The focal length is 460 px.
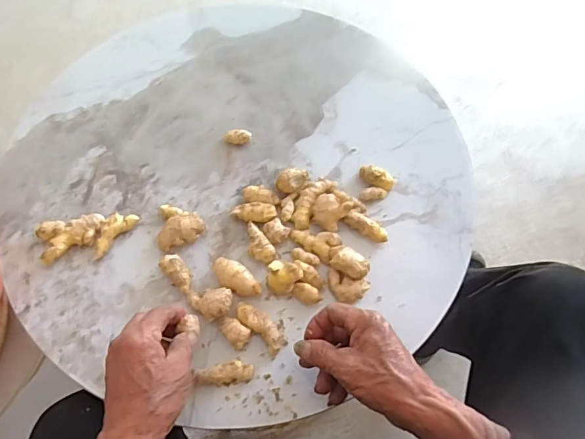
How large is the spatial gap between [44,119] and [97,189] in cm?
13.8

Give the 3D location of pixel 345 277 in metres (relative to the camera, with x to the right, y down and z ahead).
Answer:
(0.056, 0.062, 0.501)

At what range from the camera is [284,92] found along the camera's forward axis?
631 millimetres

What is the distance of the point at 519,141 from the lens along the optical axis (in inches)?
44.41

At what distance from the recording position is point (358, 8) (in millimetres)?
1415

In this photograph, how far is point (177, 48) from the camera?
2.172 ft

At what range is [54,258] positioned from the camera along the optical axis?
50.4 centimetres

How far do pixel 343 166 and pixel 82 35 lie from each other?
1011mm

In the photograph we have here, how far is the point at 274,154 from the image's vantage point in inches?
23.04

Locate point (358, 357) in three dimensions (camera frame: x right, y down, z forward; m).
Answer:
(0.056, 0.117, 0.393)

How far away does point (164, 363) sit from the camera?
15.17 inches

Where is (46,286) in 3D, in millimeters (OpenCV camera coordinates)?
(-277, 76, 504)

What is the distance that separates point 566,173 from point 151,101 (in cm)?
104.2

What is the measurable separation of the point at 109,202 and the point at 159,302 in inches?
5.61

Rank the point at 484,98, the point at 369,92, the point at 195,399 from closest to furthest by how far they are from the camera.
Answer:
the point at 195,399
the point at 369,92
the point at 484,98

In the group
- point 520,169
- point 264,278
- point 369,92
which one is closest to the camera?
point 264,278

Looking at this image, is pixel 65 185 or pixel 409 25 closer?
pixel 65 185

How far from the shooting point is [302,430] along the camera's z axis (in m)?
0.877

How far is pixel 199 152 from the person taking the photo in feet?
1.907

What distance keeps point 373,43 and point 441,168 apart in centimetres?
22.4

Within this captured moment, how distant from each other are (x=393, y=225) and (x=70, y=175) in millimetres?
401

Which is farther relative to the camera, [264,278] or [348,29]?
[348,29]
